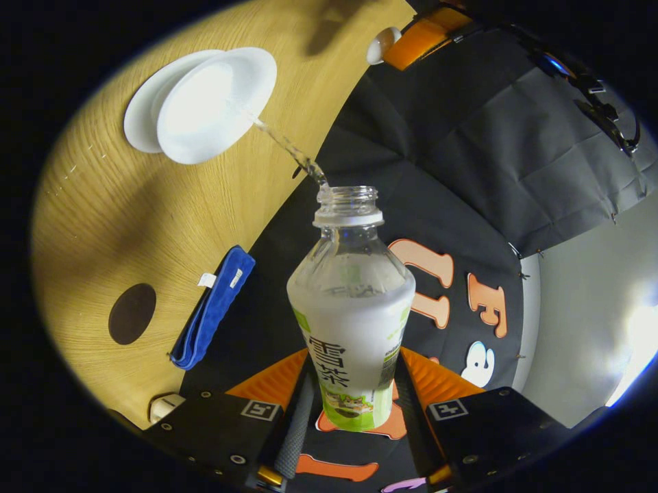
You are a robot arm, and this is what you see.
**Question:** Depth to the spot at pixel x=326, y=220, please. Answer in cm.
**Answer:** 8.5 cm

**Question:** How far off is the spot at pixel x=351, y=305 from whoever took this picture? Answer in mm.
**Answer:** 72 mm

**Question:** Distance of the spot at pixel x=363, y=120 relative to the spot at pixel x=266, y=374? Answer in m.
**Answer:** 0.834 m

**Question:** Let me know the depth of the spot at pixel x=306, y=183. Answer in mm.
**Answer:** 660 mm

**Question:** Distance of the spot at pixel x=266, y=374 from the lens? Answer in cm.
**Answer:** 9.3 cm

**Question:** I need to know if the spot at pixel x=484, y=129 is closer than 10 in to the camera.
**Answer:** no

